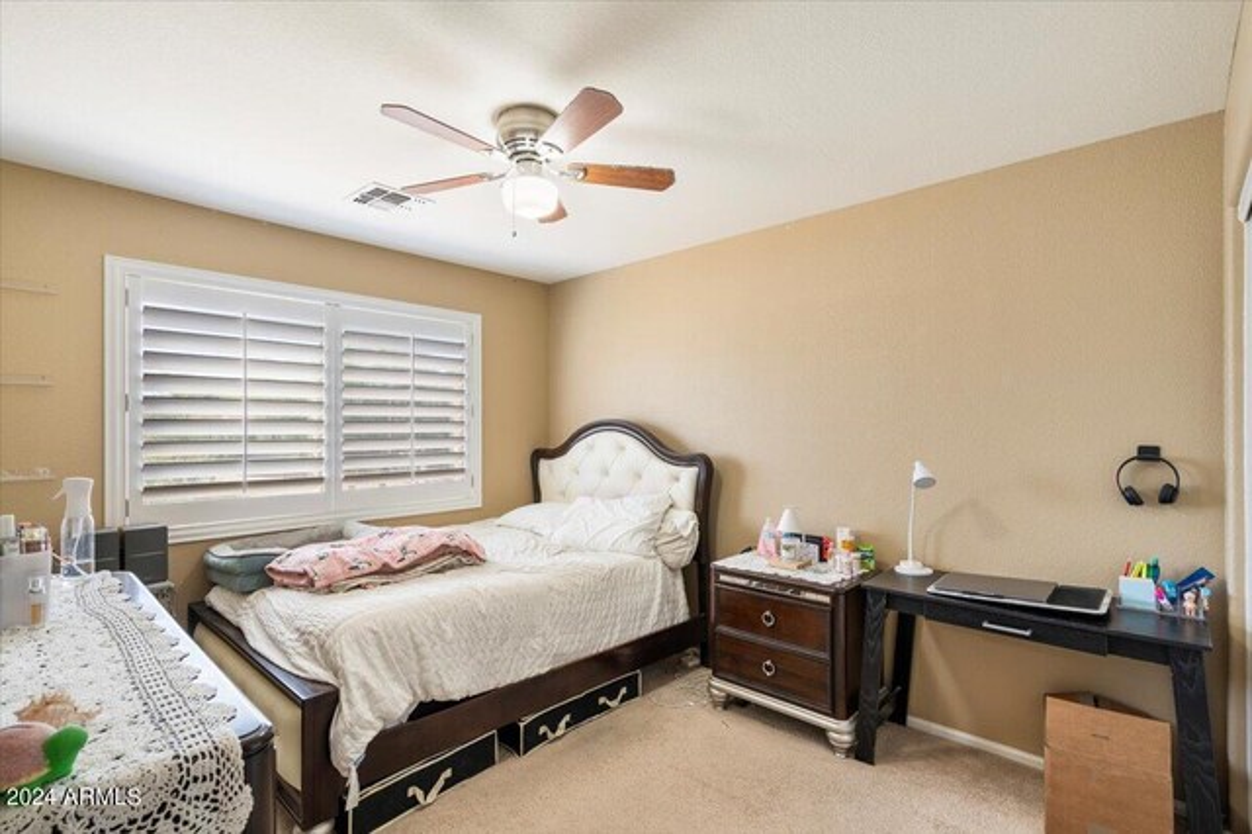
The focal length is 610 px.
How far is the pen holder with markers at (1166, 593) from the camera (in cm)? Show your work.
Opposite edges: (1117, 581), (1211, 595)
Real span ≈ 32.0 cm
Span in the image = √((1211 − 1117)² + (595 − 581)²) = 95 px
Depth = focal length × real span ÷ span in the image = 610 × 32.0 ÷ 95 = 205.5 cm
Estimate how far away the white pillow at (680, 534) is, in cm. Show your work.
Opposite edges: (677, 508), (677, 570)
Real span ≈ 33.2 cm
Span in the image = 570 − 508 = 62 px
Depth = focal length × real span ÷ span in the image = 610 × 33.2 ÷ 62 = 326.6 cm
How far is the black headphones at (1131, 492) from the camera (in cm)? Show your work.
Opposite edges: (1114, 476), (1181, 476)
Real span ≈ 23.8 cm
Span in the image = 1181 − 1114 = 67 px
Depth = focal length × real span ÷ span in the image = 610 × 23.8 ÷ 67 = 216.7 cm
